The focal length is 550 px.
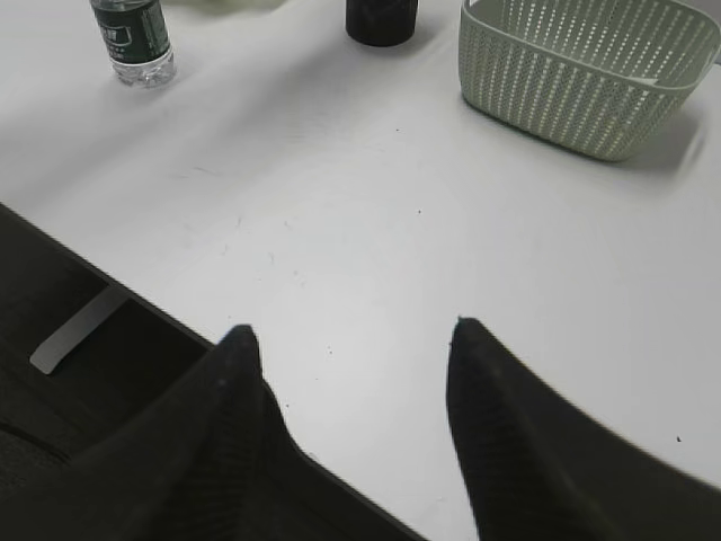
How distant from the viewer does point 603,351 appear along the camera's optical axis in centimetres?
37.1

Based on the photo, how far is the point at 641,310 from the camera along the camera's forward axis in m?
0.39

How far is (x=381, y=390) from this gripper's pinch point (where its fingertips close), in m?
0.24

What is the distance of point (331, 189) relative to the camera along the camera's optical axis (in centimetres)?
45.8

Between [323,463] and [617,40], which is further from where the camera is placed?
[617,40]

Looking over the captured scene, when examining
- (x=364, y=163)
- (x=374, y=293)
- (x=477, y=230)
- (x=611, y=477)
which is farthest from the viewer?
(x=364, y=163)

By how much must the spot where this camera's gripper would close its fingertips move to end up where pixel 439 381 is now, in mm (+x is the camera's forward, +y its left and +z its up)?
(233, -51, -59)

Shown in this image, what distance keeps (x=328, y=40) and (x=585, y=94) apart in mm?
284

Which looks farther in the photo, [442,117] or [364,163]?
[442,117]

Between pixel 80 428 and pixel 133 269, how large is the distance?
0.87 meters

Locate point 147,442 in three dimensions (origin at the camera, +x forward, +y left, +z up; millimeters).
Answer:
(75, 29, -26)

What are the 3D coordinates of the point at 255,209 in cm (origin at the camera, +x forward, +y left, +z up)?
(44.3, 8.6, 3.3)

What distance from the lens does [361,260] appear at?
41.3 centimetres

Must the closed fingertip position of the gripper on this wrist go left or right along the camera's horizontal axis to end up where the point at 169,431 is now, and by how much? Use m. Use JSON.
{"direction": "left", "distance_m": 0.026}

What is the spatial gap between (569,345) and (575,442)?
321 millimetres

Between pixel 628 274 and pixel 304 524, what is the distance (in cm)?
65.5

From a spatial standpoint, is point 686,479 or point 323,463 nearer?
point 686,479

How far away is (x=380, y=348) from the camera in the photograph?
36.8 centimetres

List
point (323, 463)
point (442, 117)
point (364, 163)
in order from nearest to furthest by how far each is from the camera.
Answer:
point (323, 463) → point (364, 163) → point (442, 117)

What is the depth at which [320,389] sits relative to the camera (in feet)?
1.15

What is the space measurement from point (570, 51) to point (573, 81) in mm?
162

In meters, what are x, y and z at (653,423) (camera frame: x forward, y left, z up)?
(0.342, -0.179, -0.106)

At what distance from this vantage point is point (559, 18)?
56.0 centimetres

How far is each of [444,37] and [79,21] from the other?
15.52 inches

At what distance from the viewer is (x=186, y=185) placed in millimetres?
458

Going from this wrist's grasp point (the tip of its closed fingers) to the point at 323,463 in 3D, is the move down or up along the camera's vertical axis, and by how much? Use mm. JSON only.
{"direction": "down", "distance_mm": 98}

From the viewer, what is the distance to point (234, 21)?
61.2 centimetres
